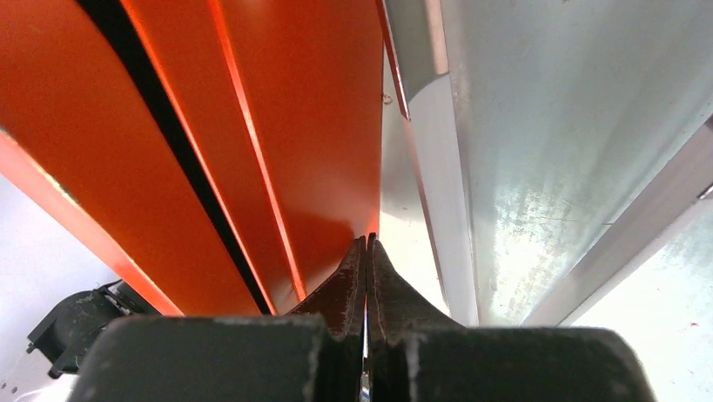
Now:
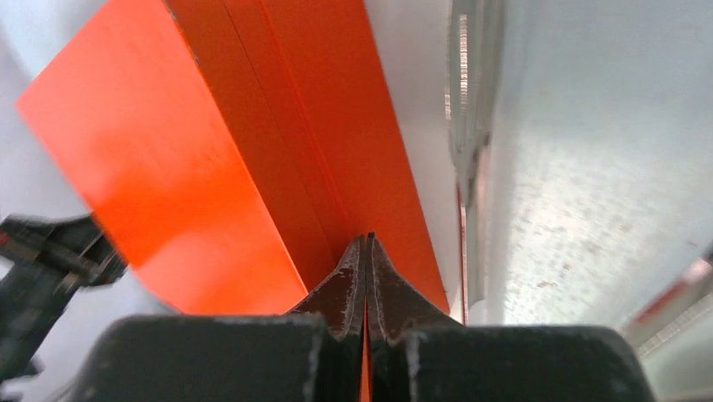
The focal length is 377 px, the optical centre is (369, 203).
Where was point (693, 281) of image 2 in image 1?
out of view
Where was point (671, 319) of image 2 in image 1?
out of view
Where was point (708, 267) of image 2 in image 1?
out of view
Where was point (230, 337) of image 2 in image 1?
on the gripper
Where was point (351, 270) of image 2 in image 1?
on the gripper
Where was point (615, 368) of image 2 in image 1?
on the gripper
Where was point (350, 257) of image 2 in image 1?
on the gripper
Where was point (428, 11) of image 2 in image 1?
out of view
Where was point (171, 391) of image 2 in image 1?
on the gripper
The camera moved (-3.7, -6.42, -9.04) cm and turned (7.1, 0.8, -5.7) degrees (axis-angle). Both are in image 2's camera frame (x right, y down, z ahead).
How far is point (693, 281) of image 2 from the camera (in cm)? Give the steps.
Same point in image 1: out of view, so can't triangulate
Depth by eye ≈ 12.7 cm
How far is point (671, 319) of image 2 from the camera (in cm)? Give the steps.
Same point in image 1: out of view, so can't triangulate
Depth by eye ≈ 13.9 cm
